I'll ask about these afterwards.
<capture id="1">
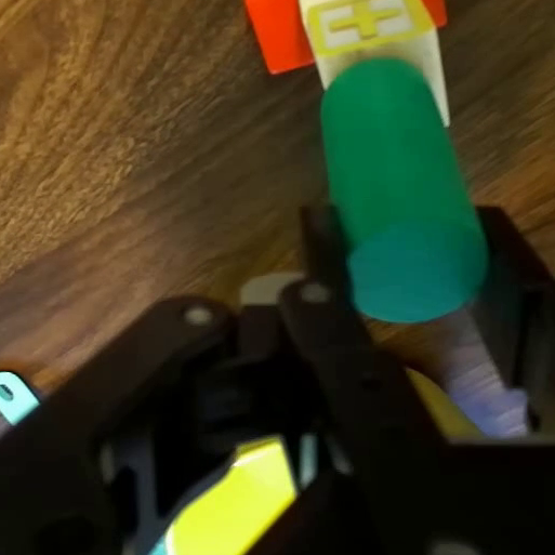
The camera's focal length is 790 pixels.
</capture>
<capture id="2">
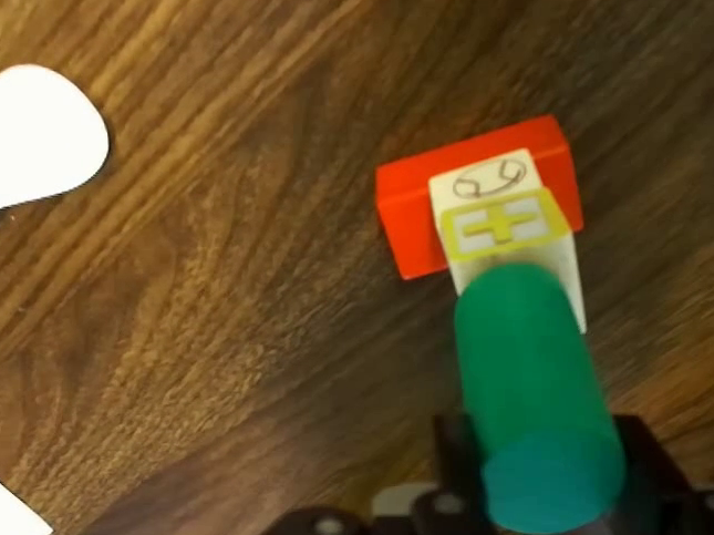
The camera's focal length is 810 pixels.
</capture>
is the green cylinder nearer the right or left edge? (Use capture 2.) right
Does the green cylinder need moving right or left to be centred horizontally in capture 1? left
